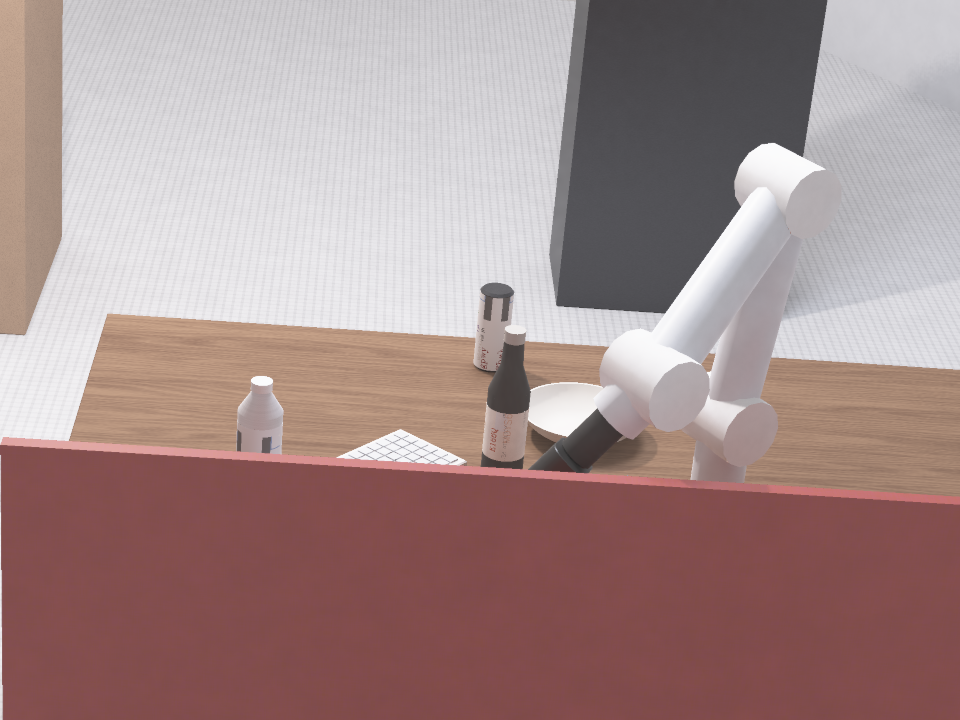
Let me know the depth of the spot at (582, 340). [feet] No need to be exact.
17

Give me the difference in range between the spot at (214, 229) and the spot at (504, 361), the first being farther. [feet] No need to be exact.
8

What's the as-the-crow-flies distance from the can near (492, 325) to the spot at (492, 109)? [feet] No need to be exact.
10

